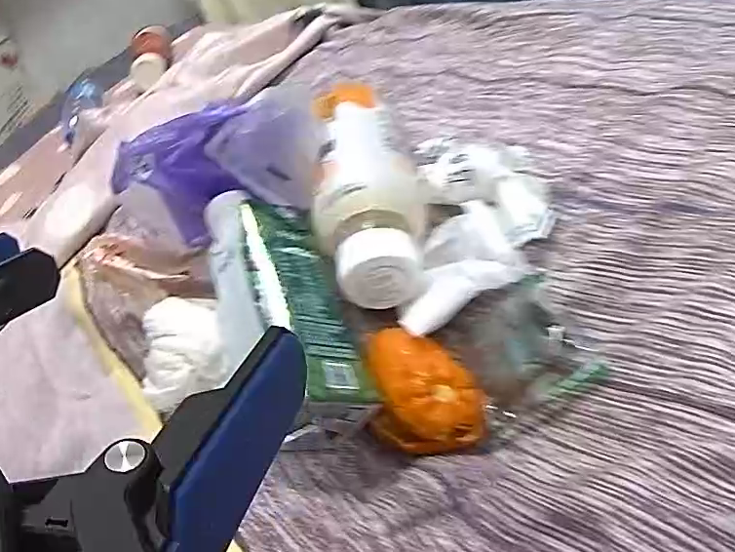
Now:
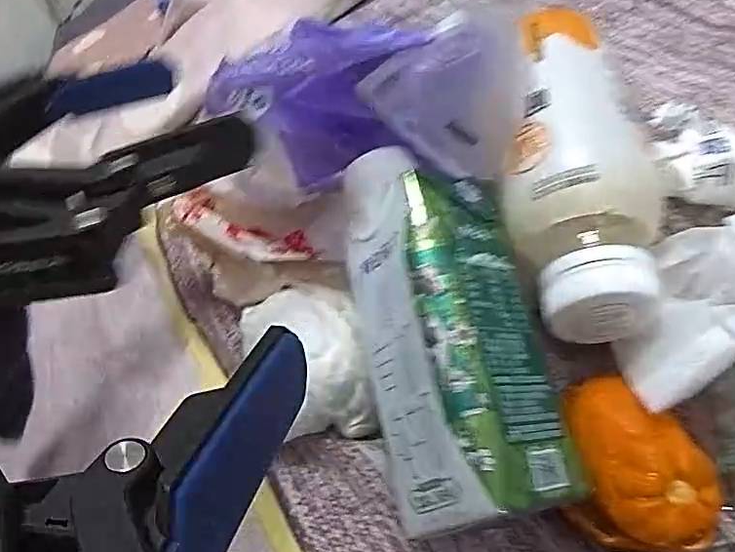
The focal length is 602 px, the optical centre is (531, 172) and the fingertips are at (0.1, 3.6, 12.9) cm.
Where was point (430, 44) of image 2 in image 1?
[246, 112]
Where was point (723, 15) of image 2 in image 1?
[496, 72]
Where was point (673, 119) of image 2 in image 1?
[433, 148]
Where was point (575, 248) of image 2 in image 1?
[352, 234]
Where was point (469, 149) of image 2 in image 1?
[285, 185]
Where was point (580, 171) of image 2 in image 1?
[352, 184]
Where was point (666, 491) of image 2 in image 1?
[432, 391]
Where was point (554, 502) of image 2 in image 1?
[362, 421]
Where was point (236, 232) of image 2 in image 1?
[139, 268]
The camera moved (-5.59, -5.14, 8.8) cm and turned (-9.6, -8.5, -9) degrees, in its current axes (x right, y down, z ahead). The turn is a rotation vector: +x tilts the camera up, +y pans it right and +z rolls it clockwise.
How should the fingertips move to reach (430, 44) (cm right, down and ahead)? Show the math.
In image 1: (246, 112)
Lens distortion: too large to triangulate
Depth by eye ≈ 18.7 cm
Right of the camera = (x − centre x) × depth / focal length = (430 − 531) × 18.7 / 602 = -3.1 cm
Down from the camera = (y − centre y) × depth / focal length = (44 − 172) × 18.7 / 602 = -4.0 cm
From the fingertips = (right, down, depth) − fingertips = (-3.1, -4.0, 18.7) − (0.1, 3.6, 12.9) = (-3.2, -7.6, 5.8) cm
Between the fingers? no
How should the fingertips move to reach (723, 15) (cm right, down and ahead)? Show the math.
In image 1: (496, 72)
Lens distortion: too large to triangulate
Depth by eye ≈ 32.4 cm
Right of the camera ≈ 11.0 cm
Down from the camera ≈ -9.0 cm
From the fingertips = (right, down, depth) − fingertips = (11.0, -9.0, 32.4) − (0.1, 3.6, 12.9) = (10.9, -12.6, 19.5) cm
Between the fingers? no
